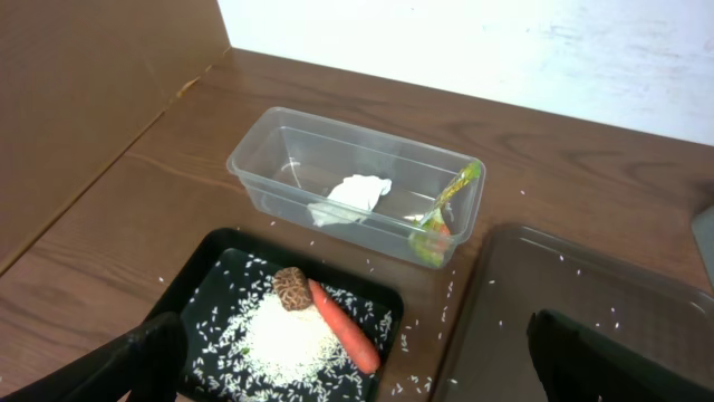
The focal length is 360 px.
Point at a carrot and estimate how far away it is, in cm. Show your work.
Pixel: (358, 346)
Edges: (309, 282), (375, 370)
Span in the image = √((375 − 309)² + (370 − 282)²) = 110 px
Actual span ≈ 13.0 cm
Depth = focal length × actual span / span in the image = 360 × 13.0 / 110 = 42.5 cm
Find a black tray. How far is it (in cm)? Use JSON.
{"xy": [227, 246], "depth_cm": 49.2}
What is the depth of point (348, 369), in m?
0.408
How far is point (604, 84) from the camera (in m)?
0.592
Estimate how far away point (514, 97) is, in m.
0.665
